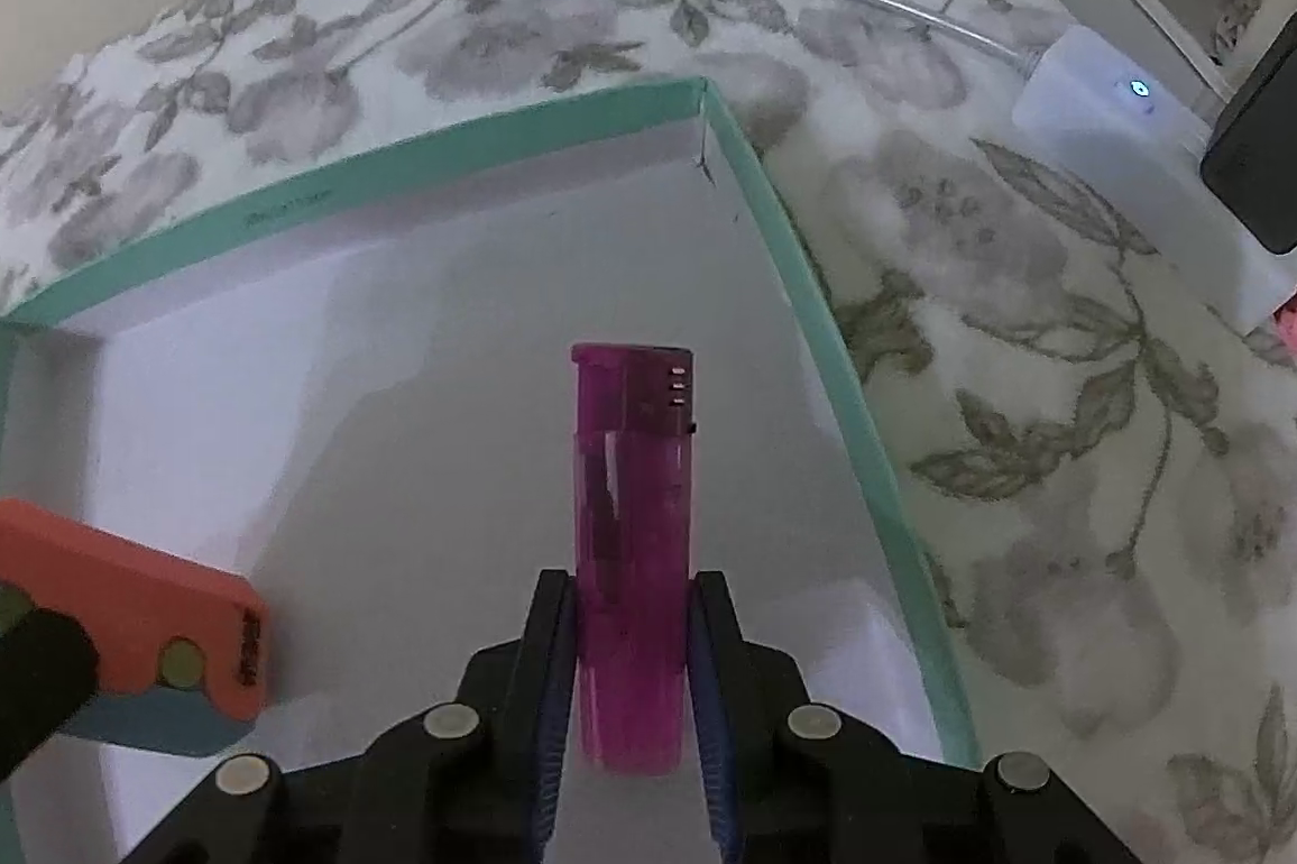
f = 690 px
**Question:** To get the white adapter out of the picture by the longest sideways route, do I slide it left or right?
**Answer:** left

**Question:** Assuming the white adapter and the translucent magenta lighter were identical in real size, which would cover fewer pixels, the translucent magenta lighter or the white adapter?
**Answer:** the white adapter

**Question:** If you listed the objects in the order a Hebrew reader scans a line, which comes last, the translucent magenta lighter or the white adapter?
**Answer:** the translucent magenta lighter

**Question:** If the only one of the translucent magenta lighter and the white adapter left unmoved is the one nearest the lens, is the translucent magenta lighter left unmoved?
**Answer:** yes

**Question:** If you convert top-origin pixel y to y-up coordinates using y' = height - y, which has the smaller y', the translucent magenta lighter or the white adapter?
**Answer:** the translucent magenta lighter

